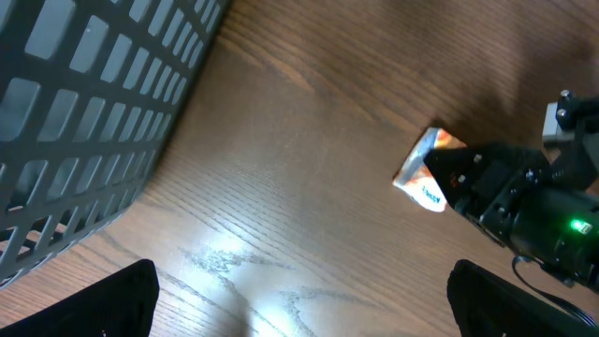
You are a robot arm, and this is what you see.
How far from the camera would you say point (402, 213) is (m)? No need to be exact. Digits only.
0.34
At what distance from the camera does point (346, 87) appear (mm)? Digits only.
330
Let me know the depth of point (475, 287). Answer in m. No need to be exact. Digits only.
0.08
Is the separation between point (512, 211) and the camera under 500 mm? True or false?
true
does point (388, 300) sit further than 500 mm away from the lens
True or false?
false
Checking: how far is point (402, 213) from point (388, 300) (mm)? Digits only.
101
